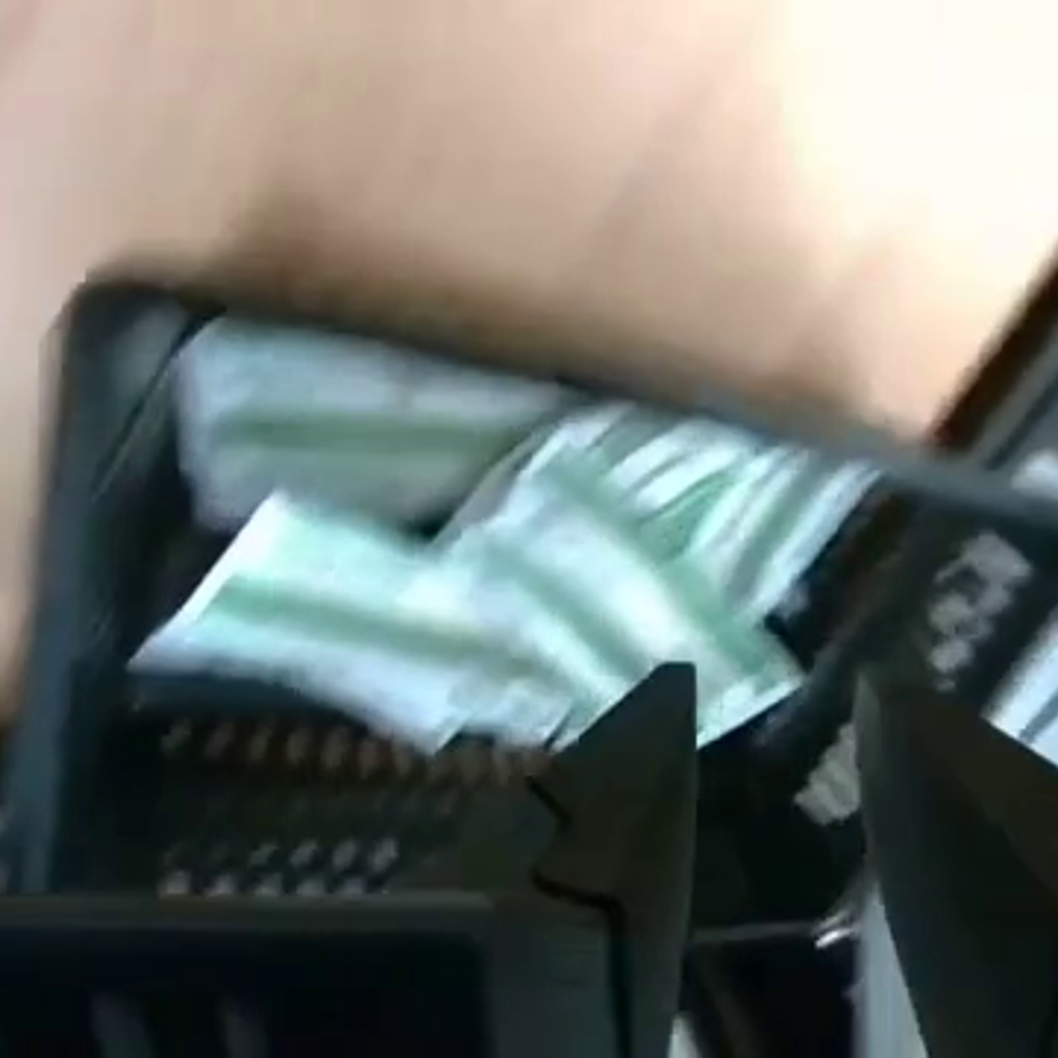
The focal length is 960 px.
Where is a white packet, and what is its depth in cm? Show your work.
Pixel: (339, 421)
Endpoints: (180, 423), (539, 423)
Apparent span = 539 − 180 = 359 px
Actual span ≈ 5.6 cm
Depth = focal length × actual span ÷ apparent span = 960 × 5.6 ÷ 359 = 15.0 cm
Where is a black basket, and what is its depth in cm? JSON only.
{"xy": [221, 792], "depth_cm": 17.7}
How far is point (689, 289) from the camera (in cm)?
19.1
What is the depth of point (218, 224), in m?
0.152
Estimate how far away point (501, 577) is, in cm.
17.2
